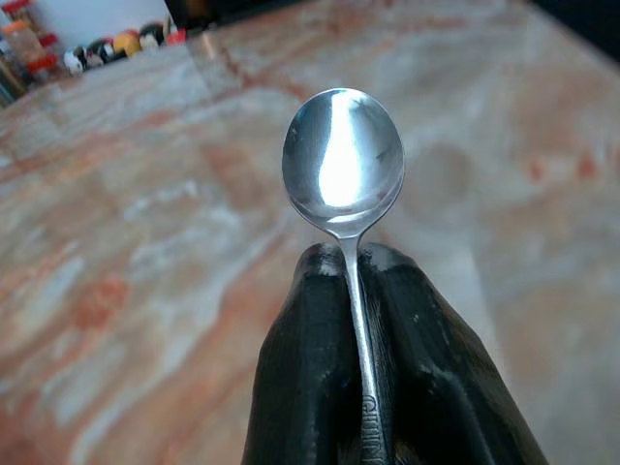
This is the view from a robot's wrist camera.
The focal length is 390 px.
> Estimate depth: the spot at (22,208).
Around 38.9 cm.
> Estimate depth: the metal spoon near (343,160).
Around 12.1 cm.
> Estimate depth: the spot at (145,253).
Around 26.9 cm.
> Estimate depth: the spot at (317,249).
Around 9.9 cm.
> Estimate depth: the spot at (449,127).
Around 27.8 cm.
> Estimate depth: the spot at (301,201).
Around 12.3 cm.
